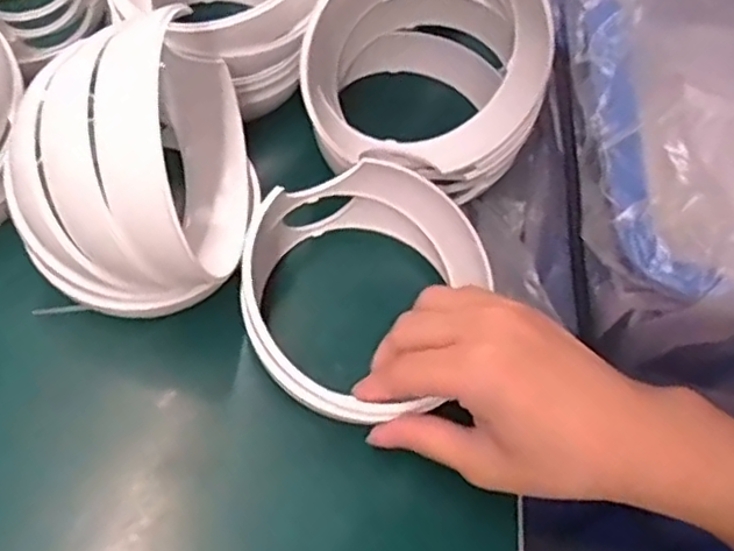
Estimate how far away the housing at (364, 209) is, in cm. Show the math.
Endpoints: (366, 158), (366, 425)
Real span ≈ 12.7 cm
Span in pixels = 425 - 158 = 267 px
Focal length ≈ 700 px
Depth = focal length * real span / span in pixels = 700 * 12.7 / 267 = 33.3 cm
